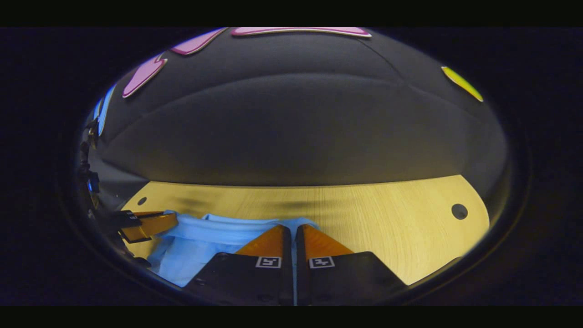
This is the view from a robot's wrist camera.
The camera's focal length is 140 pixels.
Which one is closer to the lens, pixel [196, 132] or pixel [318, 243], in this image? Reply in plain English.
It looks like pixel [318, 243] is nearer.
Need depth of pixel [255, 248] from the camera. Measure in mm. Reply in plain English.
Depth: 92 millimetres.
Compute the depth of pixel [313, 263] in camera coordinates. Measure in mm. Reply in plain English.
It's 67 millimetres away.
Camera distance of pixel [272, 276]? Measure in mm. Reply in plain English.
Somewhere near 53 millimetres.
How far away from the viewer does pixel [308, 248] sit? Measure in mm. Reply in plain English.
92 millimetres or so.
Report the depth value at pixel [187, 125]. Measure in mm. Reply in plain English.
About 173 millimetres from the camera.
